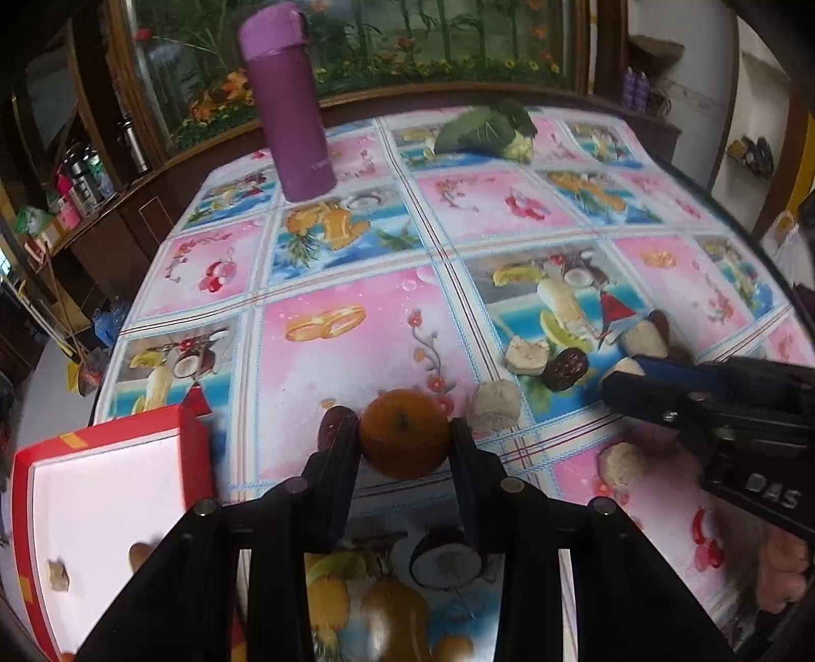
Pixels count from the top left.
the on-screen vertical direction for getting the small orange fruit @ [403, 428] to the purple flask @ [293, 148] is up
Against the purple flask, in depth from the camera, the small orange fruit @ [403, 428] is closer.
